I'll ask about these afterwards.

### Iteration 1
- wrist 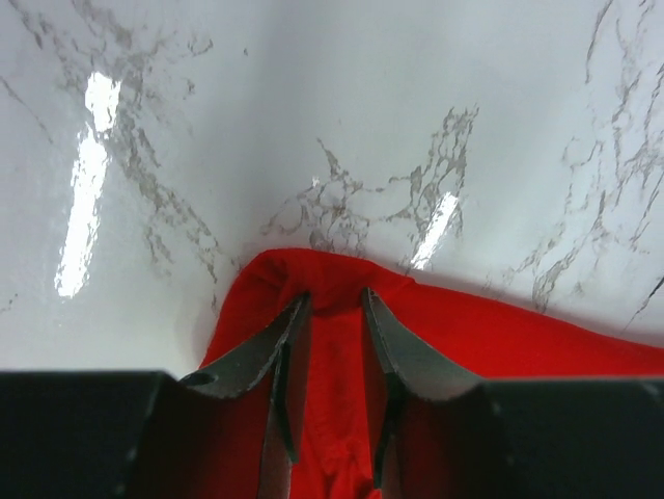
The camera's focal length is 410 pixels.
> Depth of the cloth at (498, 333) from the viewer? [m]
0.183 meters
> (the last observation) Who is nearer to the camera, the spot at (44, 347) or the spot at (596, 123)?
The spot at (44, 347)
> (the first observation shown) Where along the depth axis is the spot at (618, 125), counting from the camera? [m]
0.159 meters

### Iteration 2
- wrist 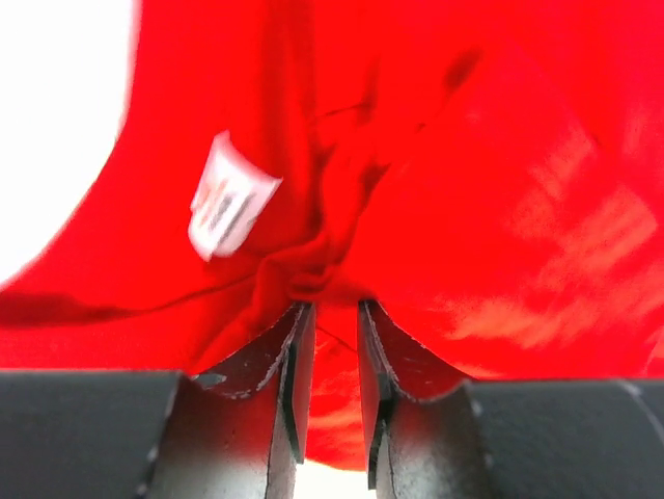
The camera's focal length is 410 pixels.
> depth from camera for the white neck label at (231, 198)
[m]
0.115 meters
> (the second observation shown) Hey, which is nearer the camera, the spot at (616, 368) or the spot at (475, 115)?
The spot at (475, 115)
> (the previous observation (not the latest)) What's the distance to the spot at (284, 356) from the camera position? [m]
0.092 meters
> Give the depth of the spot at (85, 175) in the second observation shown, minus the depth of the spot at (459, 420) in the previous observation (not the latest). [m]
0.068 meters
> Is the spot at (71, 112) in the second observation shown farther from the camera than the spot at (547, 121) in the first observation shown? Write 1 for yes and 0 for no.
0
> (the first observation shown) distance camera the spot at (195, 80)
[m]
0.114 meters
